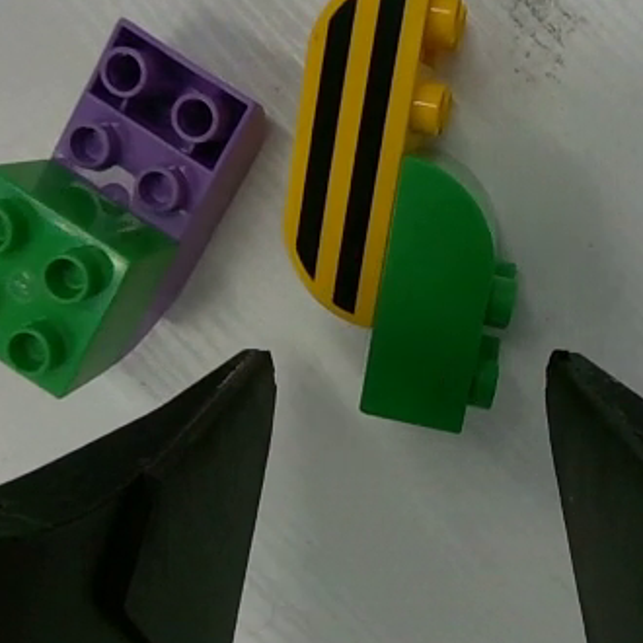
Query: To put the purple lego located at [160, 135] dead centre, is aiming the camera a bit more to the right the correct fix?
Result: No.
Query: With image x growing to the right, if the target is the green brick located at [47, 281] and the gripper is at the purple lego located at [160, 135], is the error (target x minus gripper x) positive or negative?
Result: Negative.
Query: Would a small pan to the right move the green brick located at [47, 281] closer to the edge of the picture?
Result: Yes.
